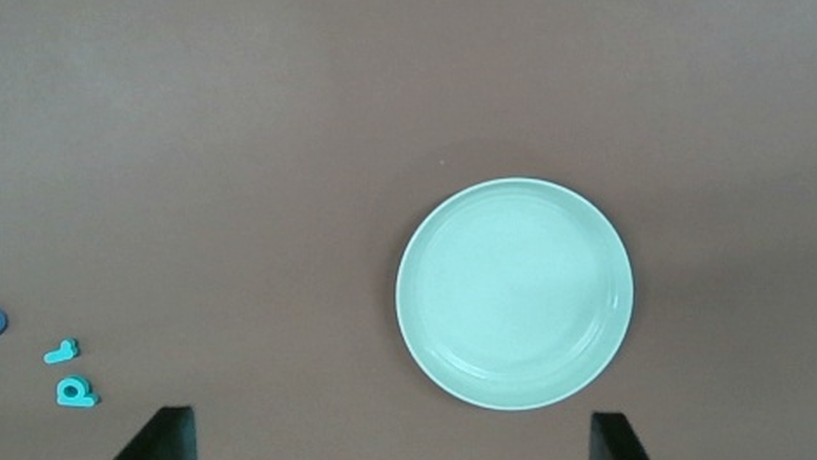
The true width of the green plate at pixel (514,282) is 197 millimetres.
